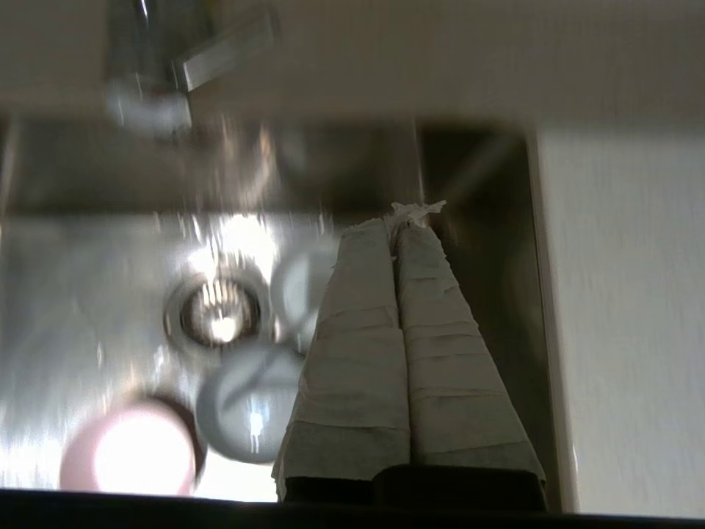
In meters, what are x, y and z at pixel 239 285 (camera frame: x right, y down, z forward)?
(-0.122, 0.023, 0.505)

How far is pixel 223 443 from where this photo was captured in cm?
46.9

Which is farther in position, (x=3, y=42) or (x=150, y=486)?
(x=150, y=486)

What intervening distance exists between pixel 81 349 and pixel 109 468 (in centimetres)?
12.2

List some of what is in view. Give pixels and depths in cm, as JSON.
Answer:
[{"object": "drain", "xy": [216, 315], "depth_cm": 49.8}, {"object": "blue-grey dish", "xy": [246, 403], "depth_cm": 48.0}, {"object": "pink dish", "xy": [128, 452], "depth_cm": 46.0}]

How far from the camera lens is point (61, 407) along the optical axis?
461 mm

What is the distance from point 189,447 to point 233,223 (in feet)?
0.772

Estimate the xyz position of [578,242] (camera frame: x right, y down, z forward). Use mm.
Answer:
(155, -15, 327)

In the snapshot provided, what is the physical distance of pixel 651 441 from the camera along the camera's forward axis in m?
0.312

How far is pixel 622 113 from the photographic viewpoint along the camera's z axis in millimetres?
345

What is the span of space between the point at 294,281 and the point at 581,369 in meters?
0.295

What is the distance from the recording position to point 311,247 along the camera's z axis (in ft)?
1.706

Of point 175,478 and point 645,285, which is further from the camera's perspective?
point 175,478

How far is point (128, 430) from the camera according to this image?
46.2 cm

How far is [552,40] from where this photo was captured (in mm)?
341

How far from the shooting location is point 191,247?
50.6 centimetres

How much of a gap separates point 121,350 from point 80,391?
0.056 metres
